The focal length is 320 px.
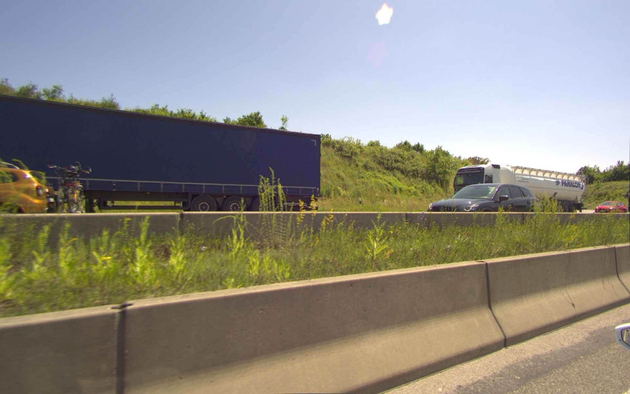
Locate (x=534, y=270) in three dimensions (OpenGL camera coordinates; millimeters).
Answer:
(2787, -875, -4149)

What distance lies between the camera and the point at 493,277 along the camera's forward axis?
366cm

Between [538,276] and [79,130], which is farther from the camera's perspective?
[79,130]

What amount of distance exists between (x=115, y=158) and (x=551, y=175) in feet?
103

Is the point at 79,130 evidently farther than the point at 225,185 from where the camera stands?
No

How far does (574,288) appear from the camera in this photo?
15.0ft

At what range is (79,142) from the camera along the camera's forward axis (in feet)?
37.0

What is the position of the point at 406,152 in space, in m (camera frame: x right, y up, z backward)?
(12.14, 6.08, -44.04)

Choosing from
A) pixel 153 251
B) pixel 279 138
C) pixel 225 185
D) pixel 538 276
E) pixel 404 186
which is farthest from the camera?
pixel 404 186

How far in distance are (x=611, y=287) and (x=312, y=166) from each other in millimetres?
12350

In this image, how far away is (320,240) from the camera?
13.3ft

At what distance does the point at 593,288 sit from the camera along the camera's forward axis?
186 inches

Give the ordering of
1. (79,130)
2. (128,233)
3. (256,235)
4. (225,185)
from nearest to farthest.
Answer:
(128,233) < (256,235) < (79,130) < (225,185)

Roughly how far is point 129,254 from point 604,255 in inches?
268

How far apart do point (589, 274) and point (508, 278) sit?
6.97ft

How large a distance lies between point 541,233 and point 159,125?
12656 millimetres

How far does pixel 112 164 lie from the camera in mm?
11758

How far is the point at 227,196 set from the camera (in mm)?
14492

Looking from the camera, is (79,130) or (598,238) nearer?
(598,238)

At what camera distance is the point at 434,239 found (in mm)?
4407

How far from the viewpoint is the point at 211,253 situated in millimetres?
3247

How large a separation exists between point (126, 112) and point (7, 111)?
3.29 m

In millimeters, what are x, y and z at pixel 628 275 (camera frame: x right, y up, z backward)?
(5309, -1247, -5514)
